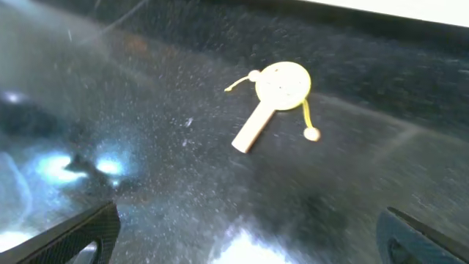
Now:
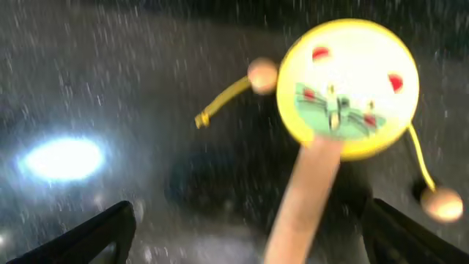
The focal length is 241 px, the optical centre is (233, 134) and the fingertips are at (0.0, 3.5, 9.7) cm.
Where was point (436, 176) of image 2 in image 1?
[315, 126]
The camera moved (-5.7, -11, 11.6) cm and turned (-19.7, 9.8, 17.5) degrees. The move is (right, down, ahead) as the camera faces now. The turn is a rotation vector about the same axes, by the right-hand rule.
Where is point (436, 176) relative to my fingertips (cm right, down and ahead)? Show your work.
In image 1: (315, 126)
Lens distortion: small
With the camera's turn undone = (315, 126) rotated by (19.7, -9.8, -17.5) degrees = (257, 22)
Shift in x = 257 - 436 = -179 px
Pixels from centre = 257 - 233 = 24 px
Depth = (focal length · move right - pixels from centre · move ahead) / shift = (241 · (-5.7) - 24 · 11.6) / (-179) = (-1373.7 - 278.4) / (-179) = -1652.1 / (-179) = 9.2 cm
Right of the camera = (x - centre x) · depth / focal length = (436 - 233) · 9.2 / 241 = 7.7 cm
Down from the camera = (y - centre y) · depth / focal length = (176 - 134) · 9.2 / 241 = 1.6 cm
From the fingertips = (right, down, depth) - fingertips = (7.7, 1.6, 9.2) - (0.0, 3.5, 9.7) = (7.7, -1.9, -0.5) cm
Would the fingertips close on that exact spot? no
